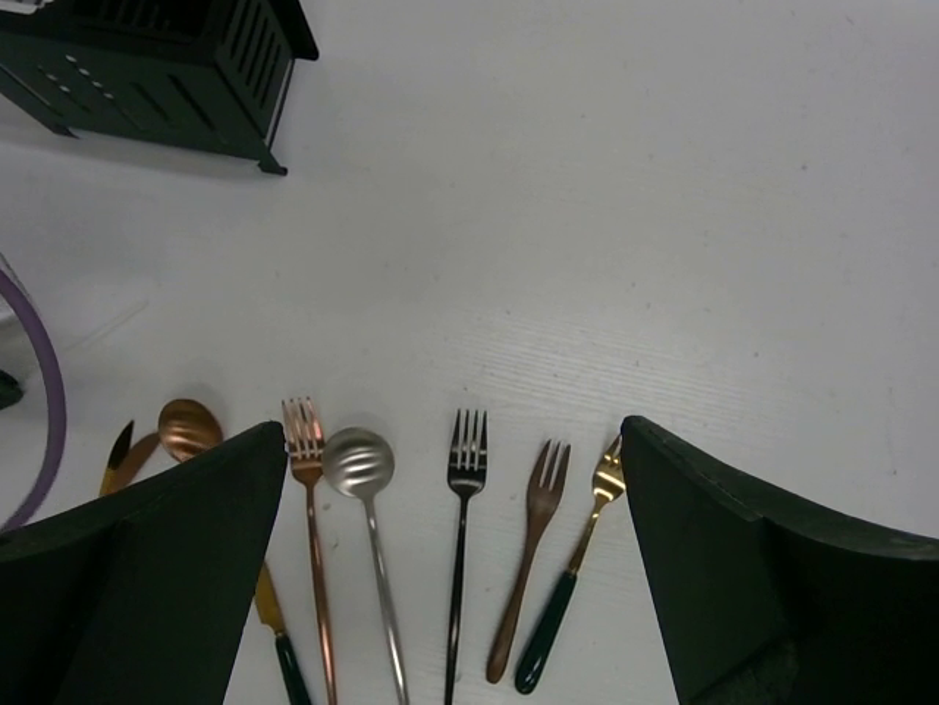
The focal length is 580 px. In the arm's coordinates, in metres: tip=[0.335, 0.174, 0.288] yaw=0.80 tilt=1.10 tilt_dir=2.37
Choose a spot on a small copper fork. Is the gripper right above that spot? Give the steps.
Small copper fork: at (546, 485)
Going straight down, the gripper lands at: (468, 467)
Offset right in the picture ≈ 0.054 m
Offset up in the picture ≈ -0.012 m
Picture right, in the arm's axes = (cos(yaw), sin(yaw)) = (cos(0.80), sin(0.80)) = (0.697, 0.717)
Picture up, in the arm's axes = (-sin(yaw), cos(yaw)) = (-0.717, 0.697)
Move = offset right · picture right + offset up · picture up = 0.054 · (0.697, 0.717) + (-0.012) · (-0.717, 0.697) = (0.046, 0.030) m
Goal = tip + move = (0.335, 0.174) + (0.046, 0.030) = (0.381, 0.204) m
Distance to move = √(0.046² + 0.030²) = 0.055 m
Lined up (within 0.02 m)? 0.055 ≥ 0.02, so no
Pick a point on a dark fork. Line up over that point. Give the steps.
Dark fork: at (467, 448)
Going straight down, the gripper lands at: (468, 467)
Offset right in the picture ≈ -0.001 m
Offset up in the picture ≈ 0.013 m
Picture right, in the arm's axes = (cos(yaw), sin(yaw)) = (cos(0.80), sin(0.80)) = (0.697, 0.717)
Picture up, in the arm's axes = (-sin(yaw), cos(yaw)) = (-0.717, 0.697)
Move = offset right · picture right + offset up · picture up = -0.001 · (0.697, 0.717) + 0.013 · (-0.717, 0.697) = (-0.010, 0.008) m
Goal = tip + move = (0.335, 0.174) + (-0.010, 0.008) = (0.325, 0.182) m
Distance to move = √((-0.010)² + 0.008²) = 0.013 m
Lined up before the move (within 0.02 m)? 0.013 < 0.02, so yes
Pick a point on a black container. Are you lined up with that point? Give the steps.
Black container: at (191, 74)
Going straight down, the gripper lands at: (468, 467)
Offset right in the picture ≈ -0.152 m
Offset up in the picture ≈ 0.216 m
Picture right, in the arm's axes = (cos(yaw), sin(yaw)) = (cos(0.80), sin(0.80)) = (0.697, 0.717)
Picture up, in the arm's axes = (-sin(yaw), cos(yaw)) = (-0.717, 0.697)
Move = offset right · picture right + offset up · picture up = -0.152 · (0.697, 0.717) + 0.216 · (-0.717, 0.697) = (-0.261, 0.042) m
Goal = tip + move = (0.335, 0.174) + (-0.261, 0.042) = (0.074, 0.216) m
Distance to move = √((-0.261)² + 0.042²) = 0.264 m
Lined up (within 0.02 m)? 0.264 ≥ 0.02, so no
